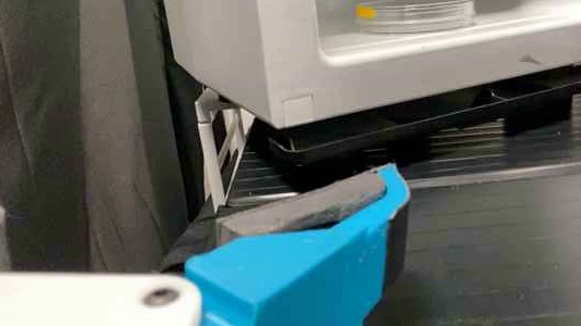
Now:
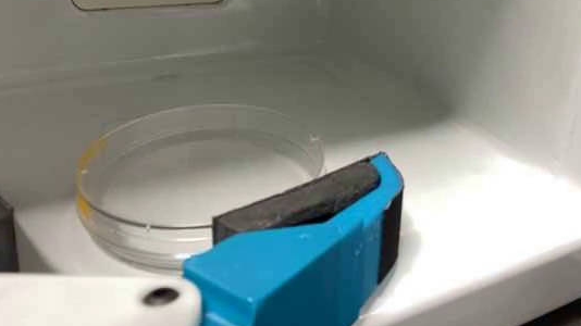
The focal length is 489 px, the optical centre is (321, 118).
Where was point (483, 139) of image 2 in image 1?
[542, 6]
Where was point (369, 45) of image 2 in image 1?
out of view
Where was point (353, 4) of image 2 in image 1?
out of view
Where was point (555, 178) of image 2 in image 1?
out of view
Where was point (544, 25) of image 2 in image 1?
out of view
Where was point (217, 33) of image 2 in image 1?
out of view
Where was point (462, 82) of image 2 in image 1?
out of view
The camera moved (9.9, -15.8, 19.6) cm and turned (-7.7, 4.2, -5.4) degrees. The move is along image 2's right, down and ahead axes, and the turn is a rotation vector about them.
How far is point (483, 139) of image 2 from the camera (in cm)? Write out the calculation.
In image 1: (542, 6)
Lens distortion: small
With the camera's turn undone = (542, 6) rotated by (7.7, -4.2, 5.4) degrees = (520, -41)
Disparity in y = -41 - 139 = -180 px
Pixels from centre = -41 - 118 = -159 px
Depth = (focal length * move down - pixels from centre * move ahead) / disparity = (489 * (-15.8) - (-159) * 19.6) / (-180) = (-7726.2 - (-3116.4)) / (-180) = -4609.8 / (-180) = 25.6 cm
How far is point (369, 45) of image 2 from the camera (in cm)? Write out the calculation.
In image 1: out of view, so can't triangulate
Estimated depth ~ 35.1 cm
